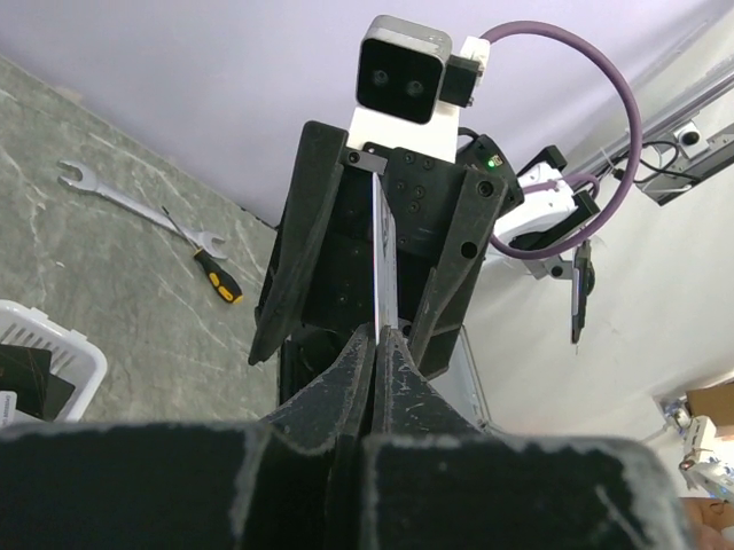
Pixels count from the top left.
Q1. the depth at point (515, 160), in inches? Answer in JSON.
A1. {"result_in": 35.6}

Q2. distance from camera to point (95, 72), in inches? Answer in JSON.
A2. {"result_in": 27.2}

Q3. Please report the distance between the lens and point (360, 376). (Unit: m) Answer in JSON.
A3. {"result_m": 0.102}

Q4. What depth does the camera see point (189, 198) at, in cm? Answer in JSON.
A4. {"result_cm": 73.9}

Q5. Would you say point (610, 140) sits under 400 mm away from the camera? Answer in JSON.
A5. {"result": false}

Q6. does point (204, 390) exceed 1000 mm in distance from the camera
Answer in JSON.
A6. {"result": false}

